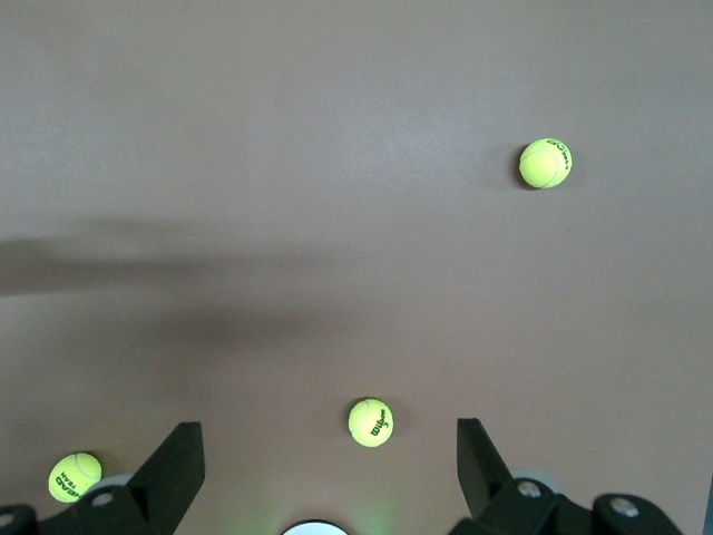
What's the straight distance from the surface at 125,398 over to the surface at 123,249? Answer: 23.9 cm
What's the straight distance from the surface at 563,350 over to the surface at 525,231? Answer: 20.4 cm
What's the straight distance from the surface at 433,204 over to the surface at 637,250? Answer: 32.4 cm
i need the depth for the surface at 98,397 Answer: 67.4 cm
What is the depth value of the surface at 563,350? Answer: 68.1 cm
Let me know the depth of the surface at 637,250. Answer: 65.3 cm
